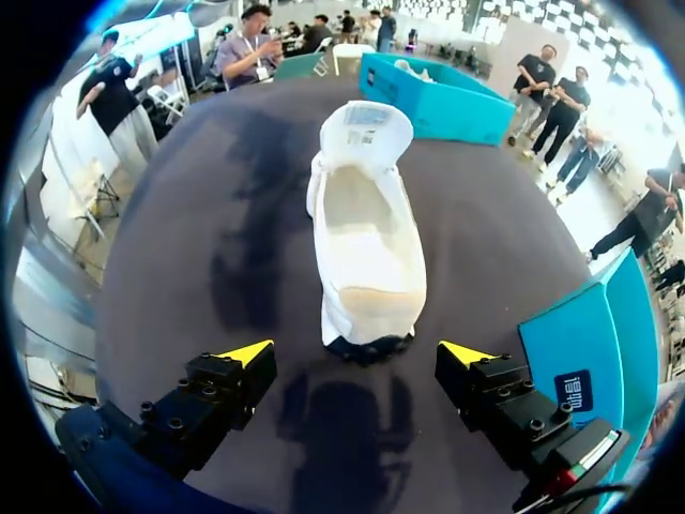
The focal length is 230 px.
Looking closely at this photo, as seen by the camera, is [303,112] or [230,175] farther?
[303,112]

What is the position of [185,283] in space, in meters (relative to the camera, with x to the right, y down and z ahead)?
(-0.221, 0.026, 0.228)

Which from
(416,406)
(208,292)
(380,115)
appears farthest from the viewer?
(208,292)

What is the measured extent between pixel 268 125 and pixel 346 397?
1.751 feet

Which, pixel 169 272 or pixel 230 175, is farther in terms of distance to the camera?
pixel 230 175

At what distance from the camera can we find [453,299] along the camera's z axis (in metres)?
0.25

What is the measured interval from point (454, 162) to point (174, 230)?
51.8 cm

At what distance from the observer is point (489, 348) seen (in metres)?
0.22

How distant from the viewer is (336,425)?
0.18m

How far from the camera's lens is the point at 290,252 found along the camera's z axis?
0.26 m

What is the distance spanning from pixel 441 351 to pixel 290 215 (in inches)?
9.94

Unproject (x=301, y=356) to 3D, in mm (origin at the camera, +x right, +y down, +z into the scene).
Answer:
(-56, 93, 207)

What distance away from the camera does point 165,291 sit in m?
0.22

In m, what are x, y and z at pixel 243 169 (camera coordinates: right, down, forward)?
(-0.198, -0.163, 0.333)

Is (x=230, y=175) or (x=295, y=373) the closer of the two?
(x=295, y=373)

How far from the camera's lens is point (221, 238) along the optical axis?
0.867 ft

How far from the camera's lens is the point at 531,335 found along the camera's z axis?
0.694ft

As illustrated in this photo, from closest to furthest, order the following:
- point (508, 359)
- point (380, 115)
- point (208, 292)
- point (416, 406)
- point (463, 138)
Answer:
point (508, 359)
point (380, 115)
point (416, 406)
point (208, 292)
point (463, 138)

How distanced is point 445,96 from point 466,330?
0.42m

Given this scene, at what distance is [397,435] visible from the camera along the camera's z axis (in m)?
0.17

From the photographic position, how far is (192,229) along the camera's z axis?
267mm

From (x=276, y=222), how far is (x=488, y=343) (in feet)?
1.02
